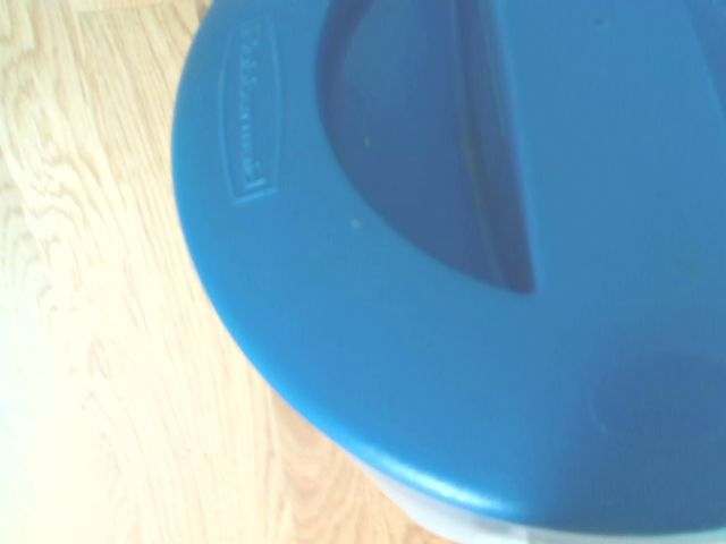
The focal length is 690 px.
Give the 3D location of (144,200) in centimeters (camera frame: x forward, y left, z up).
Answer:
(38.1, 12.1, 3.7)

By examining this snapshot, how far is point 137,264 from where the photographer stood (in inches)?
15.89

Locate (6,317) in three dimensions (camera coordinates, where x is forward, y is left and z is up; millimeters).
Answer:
(413, 212, -31)

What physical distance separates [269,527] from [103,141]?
33.2 cm

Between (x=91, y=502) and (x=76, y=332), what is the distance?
0.154 m

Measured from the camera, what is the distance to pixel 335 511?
1.778ft

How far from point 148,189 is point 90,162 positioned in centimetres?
3.2

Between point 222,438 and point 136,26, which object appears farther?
point 222,438

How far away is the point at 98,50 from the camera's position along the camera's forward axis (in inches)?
13.23

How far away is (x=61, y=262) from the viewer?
0.397 m

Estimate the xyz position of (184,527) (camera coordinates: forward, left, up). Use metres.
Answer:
(0.531, 0.137, -0.200)

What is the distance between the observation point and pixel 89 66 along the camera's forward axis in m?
0.340

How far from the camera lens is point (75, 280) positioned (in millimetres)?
405

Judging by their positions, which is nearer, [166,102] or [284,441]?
[166,102]

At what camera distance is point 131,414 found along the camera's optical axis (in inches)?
18.28

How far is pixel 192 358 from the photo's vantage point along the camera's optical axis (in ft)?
1.460

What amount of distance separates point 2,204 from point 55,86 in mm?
76

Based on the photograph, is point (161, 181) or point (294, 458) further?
point (294, 458)

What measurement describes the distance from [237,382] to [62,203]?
0.524 feet

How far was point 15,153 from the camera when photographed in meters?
0.360

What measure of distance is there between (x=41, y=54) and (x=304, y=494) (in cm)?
35.5
